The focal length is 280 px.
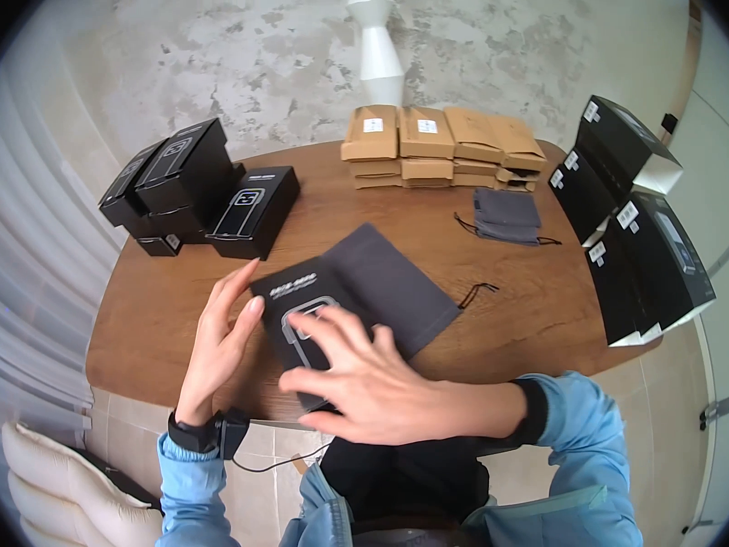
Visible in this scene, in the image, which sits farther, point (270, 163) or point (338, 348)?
point (270, 163)

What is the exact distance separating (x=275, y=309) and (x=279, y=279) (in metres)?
0.04

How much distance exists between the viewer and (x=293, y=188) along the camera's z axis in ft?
1.64

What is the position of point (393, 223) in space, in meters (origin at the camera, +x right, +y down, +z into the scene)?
(0.047, -0.083, 0.457)

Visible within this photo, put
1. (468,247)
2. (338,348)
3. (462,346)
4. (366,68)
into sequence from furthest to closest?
(366,68) → (468,247) → (462,346) → (338,348)

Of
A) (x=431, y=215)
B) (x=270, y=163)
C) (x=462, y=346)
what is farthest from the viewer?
(x=270, y=163)

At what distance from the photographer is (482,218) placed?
1.438 ft

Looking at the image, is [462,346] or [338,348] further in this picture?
[462,346]

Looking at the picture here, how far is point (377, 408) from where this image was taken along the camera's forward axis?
189mm

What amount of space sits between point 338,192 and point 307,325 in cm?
34.8

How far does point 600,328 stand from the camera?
311 millimetres

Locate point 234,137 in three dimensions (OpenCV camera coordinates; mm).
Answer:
(-773, -808, 1385)

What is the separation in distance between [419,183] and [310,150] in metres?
0.30

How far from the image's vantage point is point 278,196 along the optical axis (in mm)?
450

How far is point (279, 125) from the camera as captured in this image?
53.86 inches

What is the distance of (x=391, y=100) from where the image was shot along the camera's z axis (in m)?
0.99

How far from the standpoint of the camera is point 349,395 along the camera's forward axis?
0.640 feet

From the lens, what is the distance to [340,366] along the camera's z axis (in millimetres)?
216

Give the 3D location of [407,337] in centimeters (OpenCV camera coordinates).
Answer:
(5.3, 7.9, 33.9)

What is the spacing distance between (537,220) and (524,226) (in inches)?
1.40

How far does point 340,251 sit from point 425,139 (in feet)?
0.75

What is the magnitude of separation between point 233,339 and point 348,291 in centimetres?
14.5
